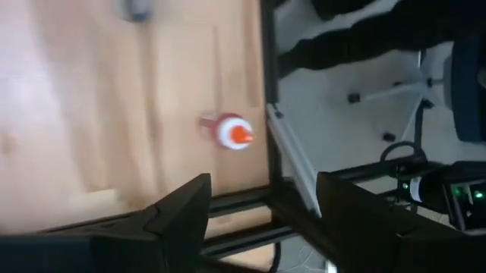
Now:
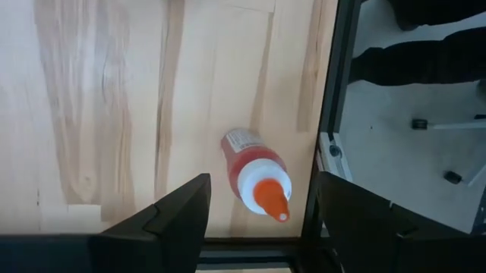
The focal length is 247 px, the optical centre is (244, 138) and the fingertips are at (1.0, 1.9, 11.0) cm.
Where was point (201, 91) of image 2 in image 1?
[176, 88]
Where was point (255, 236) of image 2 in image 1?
[236, 190]
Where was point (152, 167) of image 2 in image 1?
[150, 152]
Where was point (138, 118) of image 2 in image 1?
[132, 117]
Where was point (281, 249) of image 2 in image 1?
[257, 193]
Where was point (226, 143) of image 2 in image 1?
[203, 120]
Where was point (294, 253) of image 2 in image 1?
[267, 194]
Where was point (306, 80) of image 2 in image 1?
[249, 70]
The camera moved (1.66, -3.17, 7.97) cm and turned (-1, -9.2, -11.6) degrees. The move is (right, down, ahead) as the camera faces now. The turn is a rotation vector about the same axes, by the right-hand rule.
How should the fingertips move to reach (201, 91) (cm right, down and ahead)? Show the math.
In image 1: (176, 88)
Lens distortion: small
Corrected for the turn = (176, 88) rotated by (1, 9.2, 11.6) degrees = (228, 76)
Parallax in x = 228 - 201 = 27 px
Pixels from centre = 228 - 244 = -16 px
Depth = (focal length · move right - pixels from centre · move ahead) / parallax = (247 · 1.66 - (-16) · 7.97) / 27 = (410.02 - (-127.52)) / 27 = 537.54 / 27 = 19.9 cm
Right of the camera = (x - centre x) · depth / focal length = (201 - 244) · 19.9 / 247 = -3.5 cm
Down from the camera = (y - centre y) · depth / focal length = (91 - 138) · 19.9 / 247 = -3.8 cm
From the fingertips = (right, down, depth) - fingertips = (-3.5, -3.8, 19.9) - (1.0, 1.9, 11.0) = (-4.5, -5.7, 8.9) cm
If I closed now, would that point be between the fingertips? no
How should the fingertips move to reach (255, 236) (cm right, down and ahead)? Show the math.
In image 1: (236, 190)
Lens distortion: small
Corrected for the turn = (236, 190) rotated by (1, 9.2, 11.6) degrees = (266, 187)
Parallax in y = 187 - 236 = -49 px
Pixels from centre = 187 - 138 = 49 px
Depth = (focal length · move down - pixels from centre · move ahead) / parallax = (247 · (-3.17) - 49 · 7.97) / (-49) = (-782.99 - 390.53) / (-49) = -1173.52 / (-49) = 23.9 cm
Right of the camera = (x - centre x) · depth / focal length = (255 - 244) · 23.9 / 247 = 1.1 cm
Down from the camera = (y - centre y) · depth / focal length = (236 - 138) · 23.9 / 247 = 9.5 cm
From the fingertips = (right, down, depth) - fingertips = (1.1, 9.5, 23.9) - (1.0, 1.9, 11.0) = (0.1, 7.6, 12.9) cm
If I closed now, would that point be between the fingertips? no
